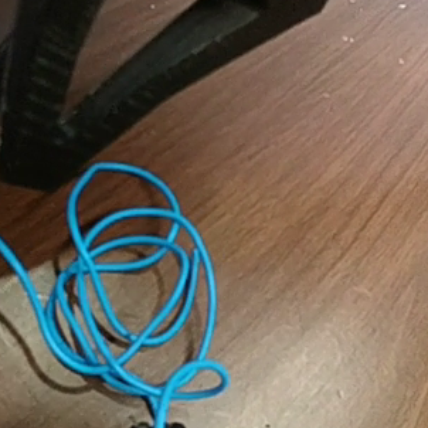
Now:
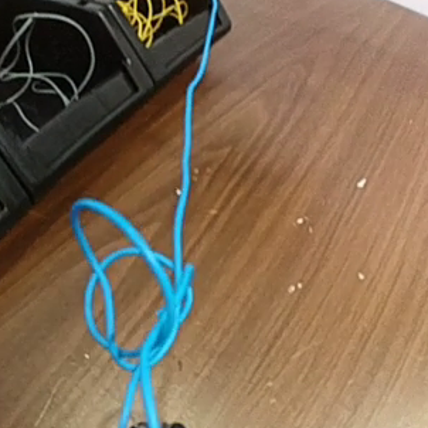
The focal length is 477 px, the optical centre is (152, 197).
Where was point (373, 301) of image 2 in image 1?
[411, 82]
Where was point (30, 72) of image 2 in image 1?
out of view
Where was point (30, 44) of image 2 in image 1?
out of view
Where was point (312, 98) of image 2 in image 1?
out of view
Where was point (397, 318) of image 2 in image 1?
out of view
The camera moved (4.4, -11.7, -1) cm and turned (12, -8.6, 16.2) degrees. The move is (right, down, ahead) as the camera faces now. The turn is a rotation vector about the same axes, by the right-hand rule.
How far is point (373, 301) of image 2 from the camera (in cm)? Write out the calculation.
Same point in image 1: (411, 82)
Lens distortion: too large to triangulate
Depth ≈ 23.9 cm
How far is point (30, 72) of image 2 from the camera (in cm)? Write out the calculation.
Same point in image 1: out of view, so can't triangulate
Depth ≈ 34.1 cm
